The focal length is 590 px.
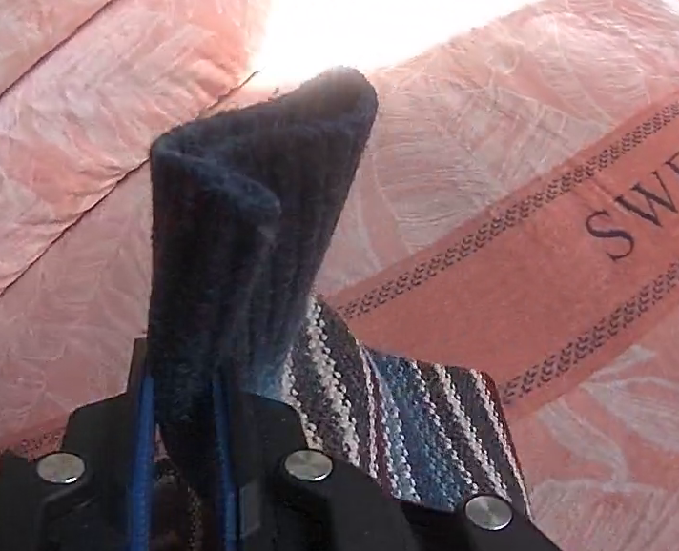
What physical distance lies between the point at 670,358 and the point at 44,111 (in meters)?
0.542

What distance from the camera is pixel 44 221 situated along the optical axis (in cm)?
50.1

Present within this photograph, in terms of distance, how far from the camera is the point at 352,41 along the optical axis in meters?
0.611

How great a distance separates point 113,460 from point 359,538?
0.038 meters

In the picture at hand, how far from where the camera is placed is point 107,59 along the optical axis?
1.621ft

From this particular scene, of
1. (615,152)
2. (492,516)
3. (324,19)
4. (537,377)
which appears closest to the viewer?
(492,516)

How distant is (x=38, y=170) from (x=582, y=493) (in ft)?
1.641

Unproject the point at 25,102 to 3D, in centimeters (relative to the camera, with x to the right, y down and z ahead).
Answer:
(-28.8, -16.0, 47.1)

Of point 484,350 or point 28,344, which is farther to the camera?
point 28,344

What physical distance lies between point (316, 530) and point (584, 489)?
0.893 ft

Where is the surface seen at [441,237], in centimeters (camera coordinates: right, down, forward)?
(7.5, -2.6, 42.4)

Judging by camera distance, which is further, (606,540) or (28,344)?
(28,344)

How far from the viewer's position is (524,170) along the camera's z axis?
0.437 metres

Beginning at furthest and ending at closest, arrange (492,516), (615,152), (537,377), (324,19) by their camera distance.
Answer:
(324,19), (615,152), (537,377), (492,516)

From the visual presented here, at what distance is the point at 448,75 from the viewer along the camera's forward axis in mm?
529

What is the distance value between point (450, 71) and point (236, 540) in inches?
20.74

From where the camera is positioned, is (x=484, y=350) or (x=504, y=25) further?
(x=504, y=25)

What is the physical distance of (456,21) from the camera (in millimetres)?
578

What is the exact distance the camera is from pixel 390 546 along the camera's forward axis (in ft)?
0.228

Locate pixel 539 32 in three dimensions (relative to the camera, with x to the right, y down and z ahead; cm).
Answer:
(21.2, -22.8, 52.9)

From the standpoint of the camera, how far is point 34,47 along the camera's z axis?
1.478 ft

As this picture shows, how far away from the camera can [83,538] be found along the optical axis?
0.218 feet

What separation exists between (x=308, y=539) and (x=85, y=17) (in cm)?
54.7
